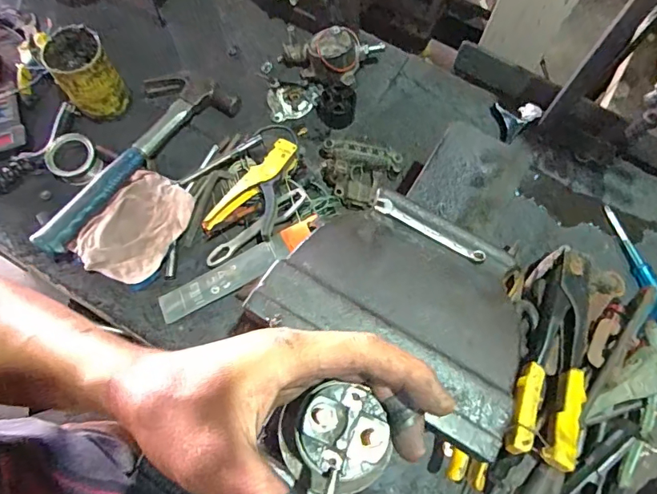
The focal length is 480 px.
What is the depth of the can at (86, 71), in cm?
66.0
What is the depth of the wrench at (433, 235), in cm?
45.4
